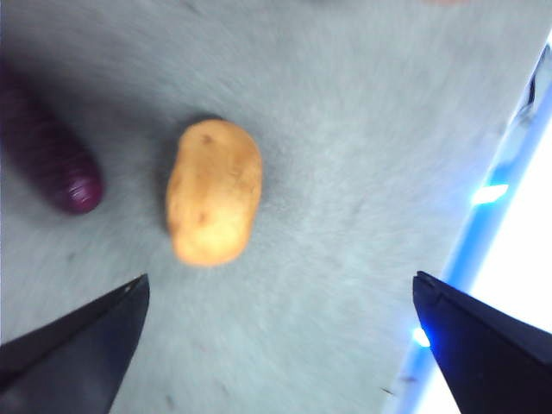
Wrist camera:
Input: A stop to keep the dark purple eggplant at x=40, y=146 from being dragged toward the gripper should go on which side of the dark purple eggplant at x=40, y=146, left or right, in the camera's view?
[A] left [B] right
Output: B
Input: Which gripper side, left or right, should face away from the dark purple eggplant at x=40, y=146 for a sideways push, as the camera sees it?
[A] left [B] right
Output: B
